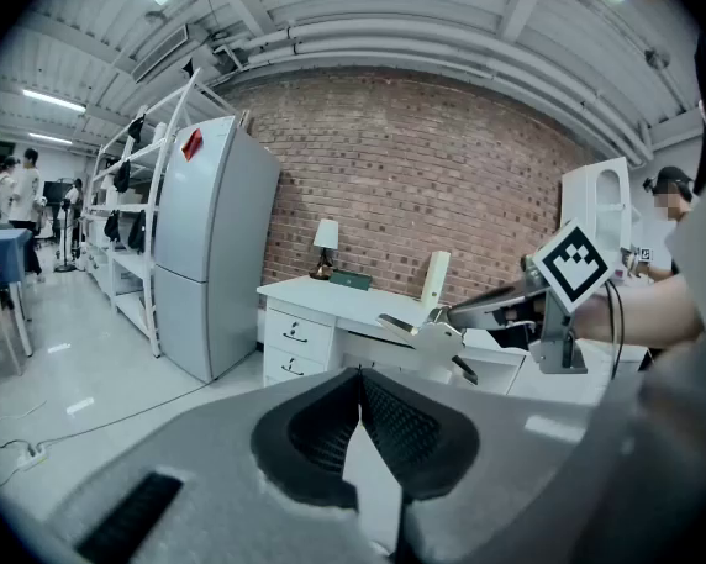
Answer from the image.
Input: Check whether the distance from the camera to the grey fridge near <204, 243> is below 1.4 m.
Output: yep
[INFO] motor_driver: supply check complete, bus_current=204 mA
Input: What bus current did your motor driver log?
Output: The logged bus current was 204 mA.
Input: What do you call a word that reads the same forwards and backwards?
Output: A word that reads the same in both directions is called a palindrome.
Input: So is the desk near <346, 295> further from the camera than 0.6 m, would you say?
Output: yep
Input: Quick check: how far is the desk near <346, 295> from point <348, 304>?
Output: about 0.128 m
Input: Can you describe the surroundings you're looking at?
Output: I'm looking at a large indoor room with a curved-looking brick wall, a tall fridge, open metal shelving and a white desk with drawers. A gripper fills the lower part of my view, and another device with a black-and-white marker is on the right. Several people are visible near the left and right edges, and pipes run along the ceiling.
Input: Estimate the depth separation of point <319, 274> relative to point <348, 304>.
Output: about 0.363 m
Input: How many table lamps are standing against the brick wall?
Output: Just one.
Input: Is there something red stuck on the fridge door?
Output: Yes, there's a red decoration near the top of the fridge door.
